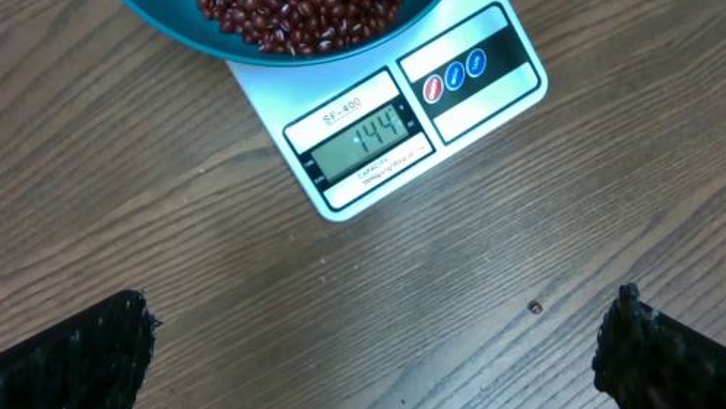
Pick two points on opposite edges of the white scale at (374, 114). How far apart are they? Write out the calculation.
True size ≈ 15.2 cm
Edge pixels: (278, 146), (512, 7)
Apparent size = sqrt((512 - 278)^2 + (146 - 7)^2) = 272 px
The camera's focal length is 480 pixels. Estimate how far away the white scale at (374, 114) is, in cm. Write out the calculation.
Depth = focal length * true size / apparent size = 480 * 15.2 / 272 = 26.8 cm
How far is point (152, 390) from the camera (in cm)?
27.2
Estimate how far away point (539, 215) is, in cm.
28.9
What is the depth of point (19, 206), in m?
0.269
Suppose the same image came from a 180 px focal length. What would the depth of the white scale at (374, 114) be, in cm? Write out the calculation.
Depth = focal length * true size / apparent size = 180 * 15.2 / 272 = 10.1 cm
